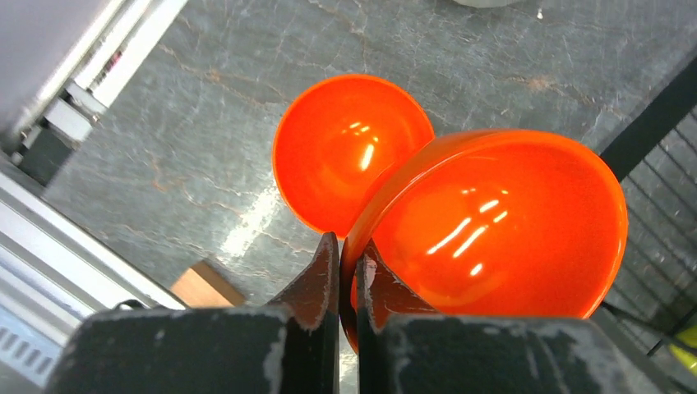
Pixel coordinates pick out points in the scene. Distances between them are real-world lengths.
Q: What distance separates the spot at (289, 38) from the spot at (113, 89)? Answer in a sentence.
A: In the real scene, the spot at (289, 38) and the spot at (113, 89) are separated by 0.152 m, point to point.
Q: Straight-line distance, the spot at (625, 105) to the spot at (420, 208)? Answer in a sentence.
A: As the crow flies, the spot at (625, 105) to the spot at (420, 208) is 0.258 m.
Q: Is the spot at (297, 25) or the spot at (420, 208) the nearer one? Answer in a sentence.
A: The spot at (297, 25) and the spot at (420, 208) differ in depth, and the closer of them is the spot at (420, 208).
Q: Report the point-to-point distance between the spot at (227, 243) and the spot at (653, 240). Answer in a sentence.
A: In the real scene, the spot at (227, 243) and the spot at (653, 240) are separated by 0.371 m, point to point.
Q: For this image, determine the depth of the spot at (289, 38). Answer in a sentence.
A: Measured from the camera, the spot at (289, 38) is 0.287 m away.
Q: What depth would a depth sensor at the camera report for the spot at (625, 105)? Answer in a sentence.
A: In this image, the depth of the spot at (625, 105) is roughly 0.302 m.
Q: I'd like the distance from the camera to the spot at (113, 89). Answer in a sentence.
A: The z-distance from the camera to the spot at (113, 89) is 0.291 m.
